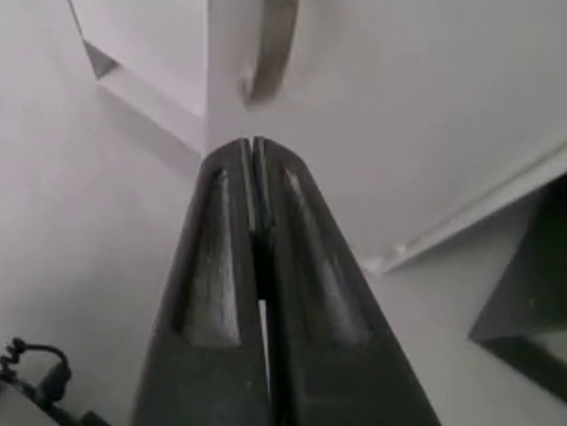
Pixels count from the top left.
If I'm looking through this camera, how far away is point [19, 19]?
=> Around 100.4 cm.
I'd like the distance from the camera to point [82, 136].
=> It's roughly 97.1 cm from the lens.
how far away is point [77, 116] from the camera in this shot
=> Looks like 97.2 cm.
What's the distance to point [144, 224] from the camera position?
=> The depth is 96.0 cm.
